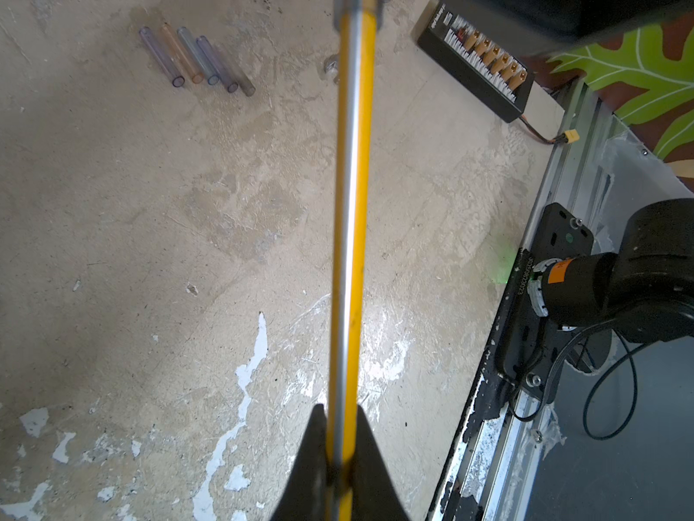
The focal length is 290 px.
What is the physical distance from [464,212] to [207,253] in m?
0.251

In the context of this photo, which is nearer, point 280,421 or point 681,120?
point 280,421

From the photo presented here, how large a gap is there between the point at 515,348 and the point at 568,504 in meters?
0.148

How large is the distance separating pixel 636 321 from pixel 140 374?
362mm

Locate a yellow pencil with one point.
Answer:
[351,203]

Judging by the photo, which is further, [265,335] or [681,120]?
[681,120]

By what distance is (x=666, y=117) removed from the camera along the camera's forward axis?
0.409 m

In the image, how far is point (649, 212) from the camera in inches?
9.07

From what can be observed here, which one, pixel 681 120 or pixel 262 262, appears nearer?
pixel 262 262

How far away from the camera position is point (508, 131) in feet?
1.170

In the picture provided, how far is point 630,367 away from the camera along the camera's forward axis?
0.354m

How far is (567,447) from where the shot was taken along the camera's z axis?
30.3 cm

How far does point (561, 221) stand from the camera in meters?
0.345

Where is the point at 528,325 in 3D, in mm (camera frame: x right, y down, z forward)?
(184, 61, 304)

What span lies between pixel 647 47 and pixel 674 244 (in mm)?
313

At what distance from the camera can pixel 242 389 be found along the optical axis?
21.3cm

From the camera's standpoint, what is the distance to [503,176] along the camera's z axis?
34.1cm

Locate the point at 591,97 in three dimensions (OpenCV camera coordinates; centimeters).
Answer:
(34.5, -21.7, 42.4)
